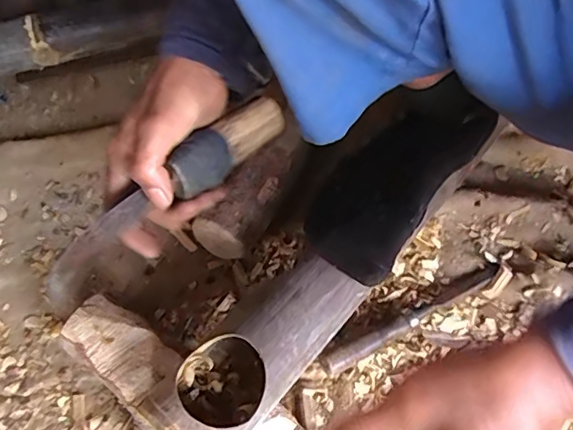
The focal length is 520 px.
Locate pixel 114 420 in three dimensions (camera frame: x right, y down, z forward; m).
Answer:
(-0.168, 0.201, 0.499)

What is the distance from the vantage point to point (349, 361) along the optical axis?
50.4 centimetres

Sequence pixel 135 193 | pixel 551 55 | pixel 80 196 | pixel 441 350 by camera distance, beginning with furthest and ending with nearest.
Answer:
1. pixel 80 196
2. pixel 441 350
3. pixel 135 193
4. pixel 551 55

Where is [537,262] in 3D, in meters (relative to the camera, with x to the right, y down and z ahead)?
(0.273, 0.051, 0.573)

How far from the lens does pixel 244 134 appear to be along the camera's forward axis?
432mm

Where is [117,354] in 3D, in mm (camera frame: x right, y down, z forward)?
(-159, 131, 480)

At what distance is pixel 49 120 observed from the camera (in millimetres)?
672

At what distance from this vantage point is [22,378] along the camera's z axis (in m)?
0.520

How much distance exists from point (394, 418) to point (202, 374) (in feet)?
0.774

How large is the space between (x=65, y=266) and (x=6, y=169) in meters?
0.324

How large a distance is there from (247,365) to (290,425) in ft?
0.216

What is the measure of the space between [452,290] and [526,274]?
0.083m

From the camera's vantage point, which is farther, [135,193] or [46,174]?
[46,174]

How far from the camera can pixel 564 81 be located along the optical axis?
35.2cm

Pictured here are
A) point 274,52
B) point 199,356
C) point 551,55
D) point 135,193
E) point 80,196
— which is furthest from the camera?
point 80,196

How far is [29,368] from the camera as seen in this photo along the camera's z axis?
0.524m

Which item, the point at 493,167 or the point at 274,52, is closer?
the point at 274,52

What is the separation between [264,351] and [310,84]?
0.220m

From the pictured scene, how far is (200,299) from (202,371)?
0.396 feet

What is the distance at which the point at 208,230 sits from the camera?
1.802 feet

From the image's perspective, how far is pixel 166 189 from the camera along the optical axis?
37.9 centimetres

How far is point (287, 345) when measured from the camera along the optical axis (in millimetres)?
430

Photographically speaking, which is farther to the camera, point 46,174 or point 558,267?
point 46,174
